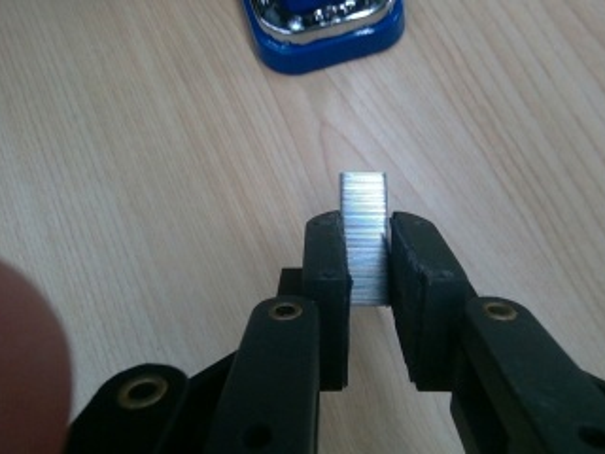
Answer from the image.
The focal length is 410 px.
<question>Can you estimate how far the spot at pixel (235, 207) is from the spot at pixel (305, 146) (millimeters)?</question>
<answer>approximately 33 millimeters</answer>
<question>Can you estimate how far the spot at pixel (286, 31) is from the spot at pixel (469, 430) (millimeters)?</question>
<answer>approximately 130 millimeters</answer>
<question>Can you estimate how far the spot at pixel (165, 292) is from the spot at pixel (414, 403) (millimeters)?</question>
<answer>approximately 85 millimeters</answer>
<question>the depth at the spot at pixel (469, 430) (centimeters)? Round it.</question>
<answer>approximately 7 centimeters</answer>
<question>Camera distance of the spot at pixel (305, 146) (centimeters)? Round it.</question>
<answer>approximately 15 centimeters</answer>
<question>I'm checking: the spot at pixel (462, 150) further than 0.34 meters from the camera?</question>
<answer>nope</answer>
